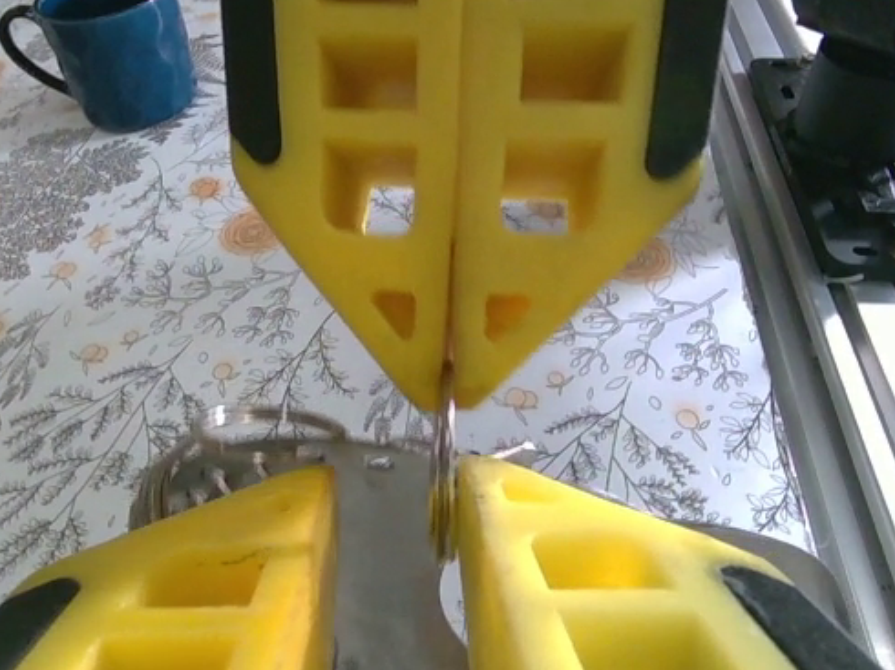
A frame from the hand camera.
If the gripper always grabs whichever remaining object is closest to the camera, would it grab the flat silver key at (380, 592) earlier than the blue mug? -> yes
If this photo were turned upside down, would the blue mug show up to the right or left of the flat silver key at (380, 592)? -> right
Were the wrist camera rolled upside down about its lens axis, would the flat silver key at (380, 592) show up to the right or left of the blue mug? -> left
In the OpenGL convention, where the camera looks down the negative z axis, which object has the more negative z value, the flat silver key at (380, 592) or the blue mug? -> the blue mug
